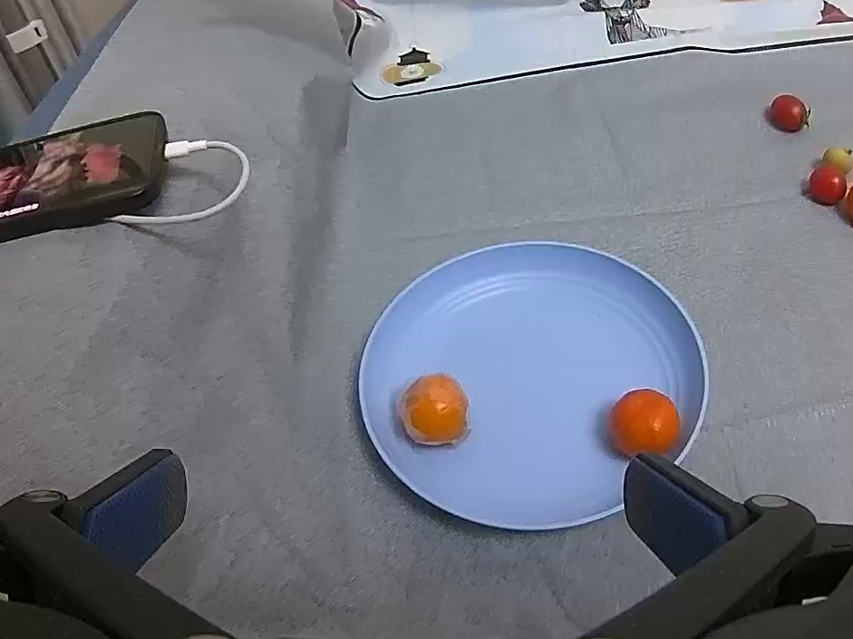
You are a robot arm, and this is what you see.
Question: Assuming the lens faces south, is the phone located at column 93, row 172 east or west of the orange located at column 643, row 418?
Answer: East.

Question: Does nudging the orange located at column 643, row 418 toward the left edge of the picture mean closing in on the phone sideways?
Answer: Yes.

